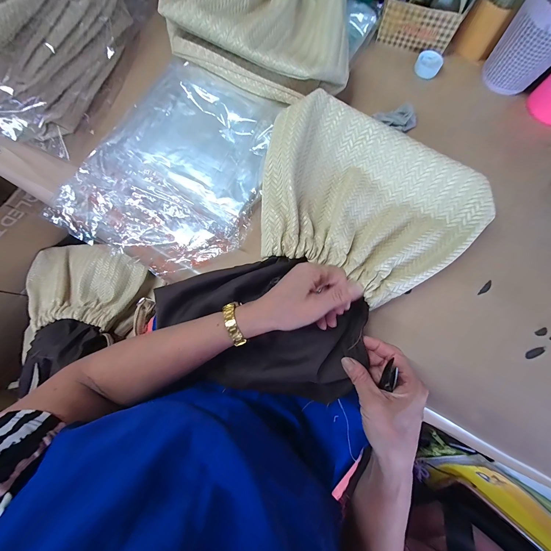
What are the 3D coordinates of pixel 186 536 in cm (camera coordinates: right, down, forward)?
(-5.5, 16.0, 16.1)

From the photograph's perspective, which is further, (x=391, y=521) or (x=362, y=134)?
(x=362, y=134)

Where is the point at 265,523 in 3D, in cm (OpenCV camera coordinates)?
(-0.7, 18.4, 19.5)

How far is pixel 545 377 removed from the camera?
34.2cm

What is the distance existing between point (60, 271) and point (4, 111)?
0.416m

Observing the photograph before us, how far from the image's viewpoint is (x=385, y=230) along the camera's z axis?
0.366m

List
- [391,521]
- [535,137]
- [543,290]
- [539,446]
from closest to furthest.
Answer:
[391,521], [539,446], [543,290], [535,137]

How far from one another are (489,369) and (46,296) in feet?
2.937

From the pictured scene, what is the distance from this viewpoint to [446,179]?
35.3 centimetres

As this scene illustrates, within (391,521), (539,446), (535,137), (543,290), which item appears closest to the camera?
(391,521)

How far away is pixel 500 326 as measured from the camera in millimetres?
361

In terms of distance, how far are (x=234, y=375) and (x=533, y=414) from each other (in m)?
0.381

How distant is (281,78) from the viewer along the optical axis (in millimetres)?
408

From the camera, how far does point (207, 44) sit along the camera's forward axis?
0.438 meters

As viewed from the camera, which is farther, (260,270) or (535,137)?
(535,137)

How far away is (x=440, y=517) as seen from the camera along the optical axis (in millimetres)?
374

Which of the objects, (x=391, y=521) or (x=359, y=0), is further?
(x=359, y=0)

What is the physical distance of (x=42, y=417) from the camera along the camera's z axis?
0.227m

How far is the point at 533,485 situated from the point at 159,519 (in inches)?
19.83

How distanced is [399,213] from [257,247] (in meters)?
0.209

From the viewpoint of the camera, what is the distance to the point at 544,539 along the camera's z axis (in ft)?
1.318

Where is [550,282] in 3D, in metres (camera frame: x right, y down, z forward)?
(0.393, 0.010, 0.376)

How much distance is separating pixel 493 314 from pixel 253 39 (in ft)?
1.687
